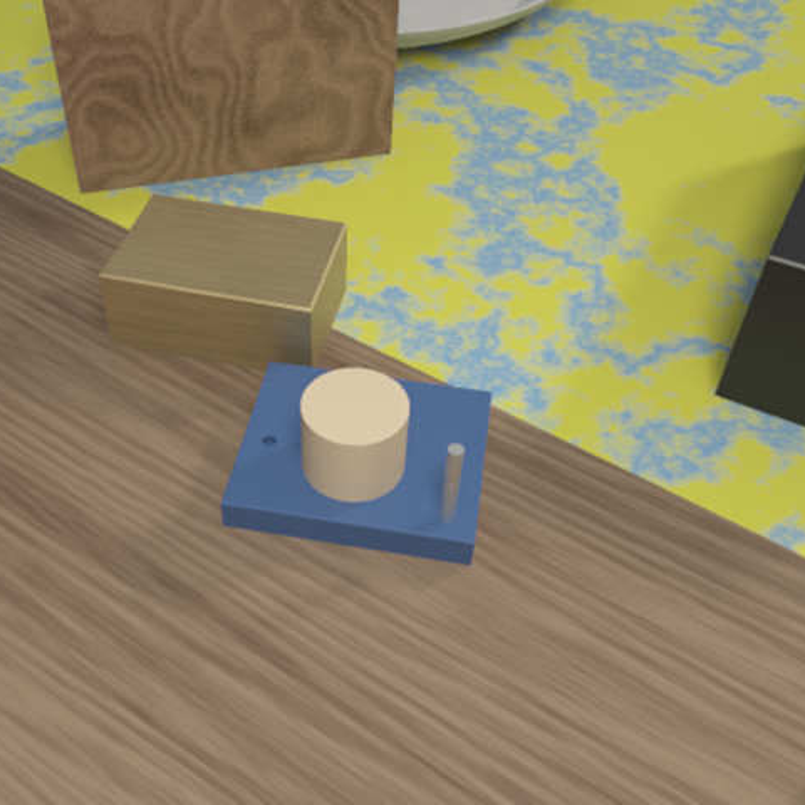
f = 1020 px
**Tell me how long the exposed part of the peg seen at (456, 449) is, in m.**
0.03

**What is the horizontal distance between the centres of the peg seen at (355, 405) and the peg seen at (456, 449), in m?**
0.04

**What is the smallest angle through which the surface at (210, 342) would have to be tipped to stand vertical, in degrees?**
0

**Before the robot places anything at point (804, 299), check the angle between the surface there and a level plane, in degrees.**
90

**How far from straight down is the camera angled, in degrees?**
45

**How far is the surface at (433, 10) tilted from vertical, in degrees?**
90

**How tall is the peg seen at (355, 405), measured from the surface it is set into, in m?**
0.03

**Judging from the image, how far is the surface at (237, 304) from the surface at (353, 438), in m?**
0.08

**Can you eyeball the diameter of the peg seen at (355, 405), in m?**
0.03

